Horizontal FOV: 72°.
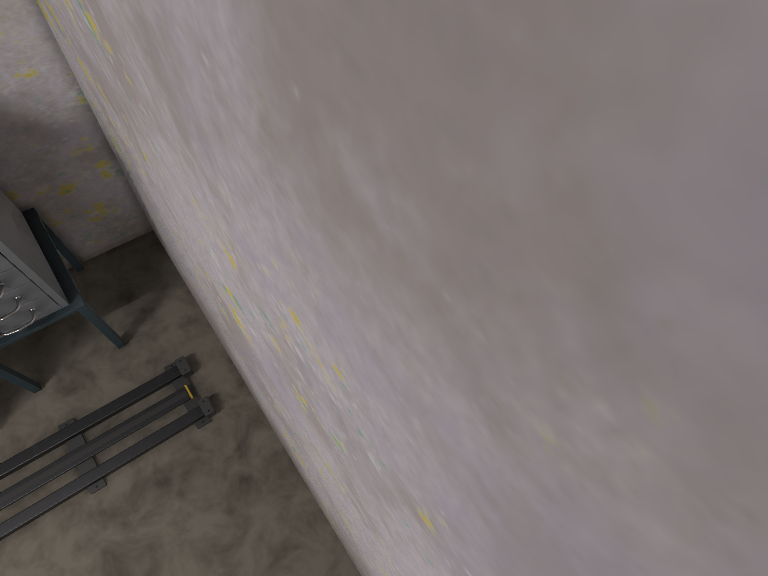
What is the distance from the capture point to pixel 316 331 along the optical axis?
419 millimetres

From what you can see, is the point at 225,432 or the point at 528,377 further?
the point at 225,432

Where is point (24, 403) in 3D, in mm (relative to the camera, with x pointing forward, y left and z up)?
(1996, 1364, -438)

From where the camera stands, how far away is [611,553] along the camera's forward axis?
182 mm

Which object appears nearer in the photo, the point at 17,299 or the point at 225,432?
the point at 17,299

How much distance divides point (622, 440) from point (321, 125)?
15.4 centimetres

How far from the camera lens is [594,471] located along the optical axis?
0.16 m

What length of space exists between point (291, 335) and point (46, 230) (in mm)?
1698

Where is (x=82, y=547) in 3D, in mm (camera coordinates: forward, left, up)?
(1838, 1054, -907)

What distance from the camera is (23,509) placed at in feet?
6.10

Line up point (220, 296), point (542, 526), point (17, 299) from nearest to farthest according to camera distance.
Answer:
point (542, 526)
point (220, 296)
point (17, 299)

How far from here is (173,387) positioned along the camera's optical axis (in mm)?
2097

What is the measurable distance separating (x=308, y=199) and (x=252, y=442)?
1.96 meters

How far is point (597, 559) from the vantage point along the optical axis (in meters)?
0.19

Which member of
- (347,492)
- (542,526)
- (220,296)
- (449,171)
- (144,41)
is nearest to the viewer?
(449,171)

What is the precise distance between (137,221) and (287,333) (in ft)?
6.46

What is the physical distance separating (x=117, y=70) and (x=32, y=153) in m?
1.28

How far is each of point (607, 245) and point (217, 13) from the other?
0.22 m

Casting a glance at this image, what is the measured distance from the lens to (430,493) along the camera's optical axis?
36.4 centimetres

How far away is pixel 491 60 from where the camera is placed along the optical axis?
0.376ft

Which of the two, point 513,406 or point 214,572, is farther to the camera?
point 214,572

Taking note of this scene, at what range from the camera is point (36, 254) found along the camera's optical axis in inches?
65.30

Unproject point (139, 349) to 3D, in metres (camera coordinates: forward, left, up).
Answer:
(2.137, 0.993, -0.250)
